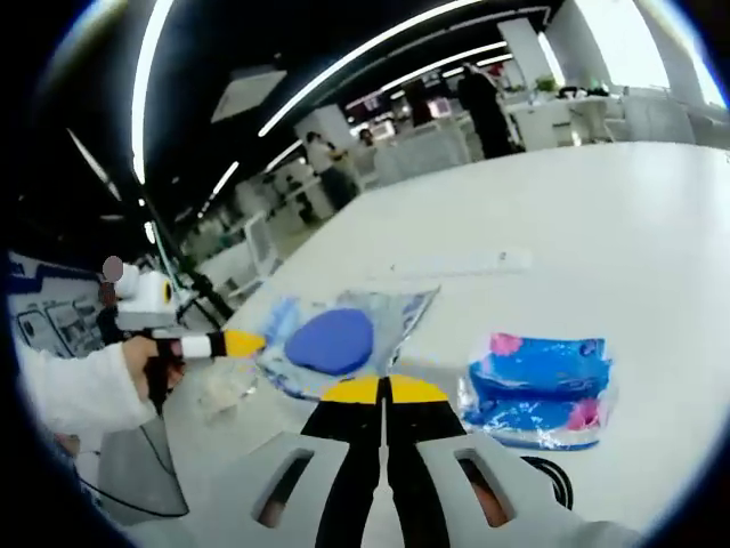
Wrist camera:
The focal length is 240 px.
Q1. Depth of the point at column 483, row 307 from the viewer, in metres? Leave out the unit.
A1. 0.27

Q2. Work out how far the point at column 278, row 239 is from the camera's viewpoint. Measure in metres. Leave out the unit.
A2. 4.54

Q3. Let me know whether the point at column 518, row 452 is farther from the camera than 0.08m. Write 1 for yes and 0 for no.
A3. 1

Q4. Range to the point at column 544, row 107, in metres? Leave out the unit.
A4. 1.77

Q5. the depth at the point at column 507, row 138, in metres? Leave out the unit.
A5. 2.03

Q6. Estimate depth: the point at column 480, row 315. Measure in metres. Leave out the unit.
A6. 0.27

